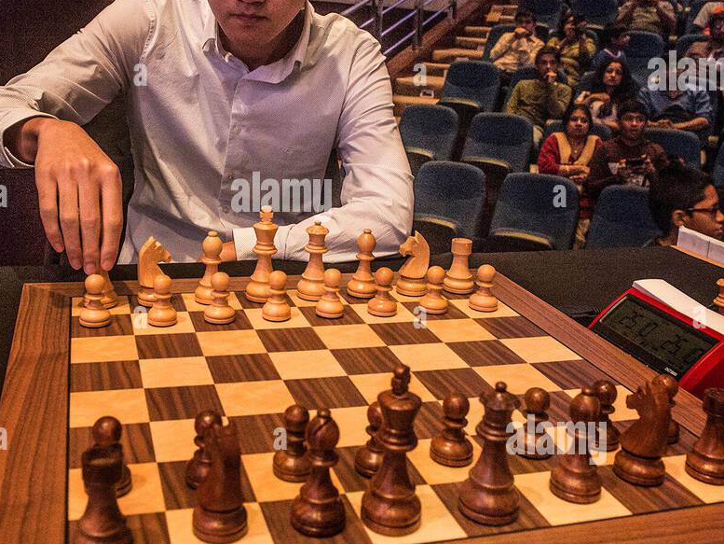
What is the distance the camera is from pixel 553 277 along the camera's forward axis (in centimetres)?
180

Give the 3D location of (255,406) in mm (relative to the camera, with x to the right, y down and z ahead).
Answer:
(-139, 174, 1077)

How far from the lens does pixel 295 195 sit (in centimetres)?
201

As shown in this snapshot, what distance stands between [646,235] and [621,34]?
104 inches

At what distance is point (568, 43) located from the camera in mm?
6460

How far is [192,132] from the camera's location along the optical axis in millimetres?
1905

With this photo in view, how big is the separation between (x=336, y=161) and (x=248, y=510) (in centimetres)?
132

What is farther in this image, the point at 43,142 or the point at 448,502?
the point at 43,142

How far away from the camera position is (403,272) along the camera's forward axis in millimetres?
1595

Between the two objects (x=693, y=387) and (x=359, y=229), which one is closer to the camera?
(x=693, y=387)

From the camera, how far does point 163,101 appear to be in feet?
6.23

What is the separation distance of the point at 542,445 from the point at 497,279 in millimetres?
712

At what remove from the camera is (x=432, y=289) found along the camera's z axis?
156 cm

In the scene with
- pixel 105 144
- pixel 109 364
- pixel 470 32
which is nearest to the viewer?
pixel 109 364

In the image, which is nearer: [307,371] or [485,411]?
[485,411]

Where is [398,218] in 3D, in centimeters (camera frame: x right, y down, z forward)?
(7, -11, 177)

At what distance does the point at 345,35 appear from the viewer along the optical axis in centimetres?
201

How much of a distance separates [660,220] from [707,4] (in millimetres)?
3832

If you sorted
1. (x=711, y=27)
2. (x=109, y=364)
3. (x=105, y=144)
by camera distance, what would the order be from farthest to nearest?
1. (x=711, y=27)
2. (x=105, y=144)
3. (x=109, y=364)

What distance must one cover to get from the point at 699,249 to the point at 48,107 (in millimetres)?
1563

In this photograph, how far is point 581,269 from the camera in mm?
1872

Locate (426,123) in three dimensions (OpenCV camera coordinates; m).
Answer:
(0.41, -0.95, 5.37)

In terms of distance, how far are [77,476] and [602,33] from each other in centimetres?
677
